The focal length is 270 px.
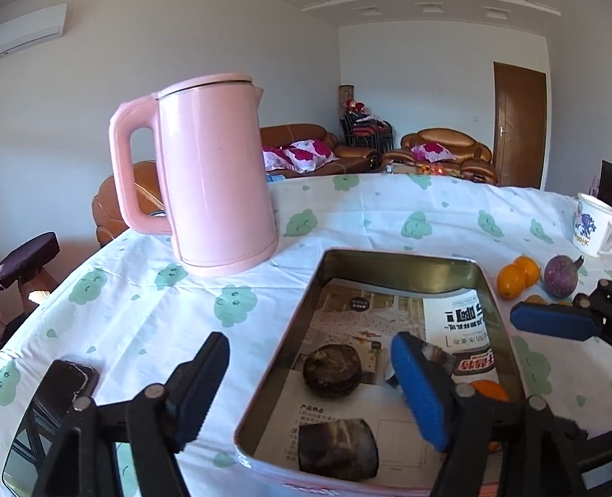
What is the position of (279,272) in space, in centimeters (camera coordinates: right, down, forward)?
(-3.1, 2.7, 30.8)

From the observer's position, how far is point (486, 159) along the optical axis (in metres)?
3.001

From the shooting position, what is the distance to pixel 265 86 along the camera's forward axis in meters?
2.897

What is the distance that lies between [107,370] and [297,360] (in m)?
0.172

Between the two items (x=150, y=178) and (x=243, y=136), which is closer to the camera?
(x=243, y=136)

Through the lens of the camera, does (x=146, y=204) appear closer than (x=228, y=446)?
No

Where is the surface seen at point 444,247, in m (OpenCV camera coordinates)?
(0.188, -0.004, 0.338)

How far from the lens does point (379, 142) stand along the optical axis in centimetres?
378.0

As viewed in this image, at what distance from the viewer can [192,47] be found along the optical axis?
1990 millimetres

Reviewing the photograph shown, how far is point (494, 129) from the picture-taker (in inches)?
122.26

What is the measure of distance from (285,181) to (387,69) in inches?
174.86

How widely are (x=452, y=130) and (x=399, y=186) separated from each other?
3.825 m

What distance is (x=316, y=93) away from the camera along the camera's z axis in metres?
3.690

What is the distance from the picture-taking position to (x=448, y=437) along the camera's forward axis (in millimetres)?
54

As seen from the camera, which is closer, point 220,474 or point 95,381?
point 220,474

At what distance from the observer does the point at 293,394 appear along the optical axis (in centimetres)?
16.5

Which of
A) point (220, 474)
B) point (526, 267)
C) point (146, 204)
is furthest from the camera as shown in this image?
point (146, 204)

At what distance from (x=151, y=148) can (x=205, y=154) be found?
7.588 ft

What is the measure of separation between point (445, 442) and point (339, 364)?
0.360 ft

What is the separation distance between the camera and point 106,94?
4.944 feet

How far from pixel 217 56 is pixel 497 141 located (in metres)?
3.949

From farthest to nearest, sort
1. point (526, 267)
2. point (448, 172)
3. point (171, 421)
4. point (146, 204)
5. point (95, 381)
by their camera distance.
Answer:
point (448, 172) → point (146, 204) → point (526, 267) → point (95, 381) → point (171, 421)

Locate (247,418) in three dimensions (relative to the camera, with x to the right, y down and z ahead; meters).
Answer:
(-0.028, 0.080, 0.109)
